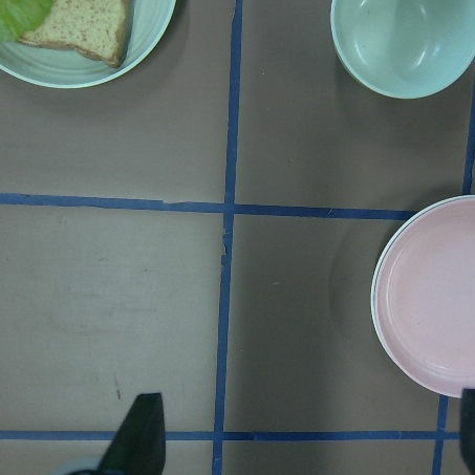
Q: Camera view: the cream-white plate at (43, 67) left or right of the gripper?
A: left
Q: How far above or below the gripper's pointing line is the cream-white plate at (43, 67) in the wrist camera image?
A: 7 inches up
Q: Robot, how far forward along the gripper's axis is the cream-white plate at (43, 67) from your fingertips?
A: around 12 inches
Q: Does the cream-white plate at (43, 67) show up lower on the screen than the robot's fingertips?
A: no
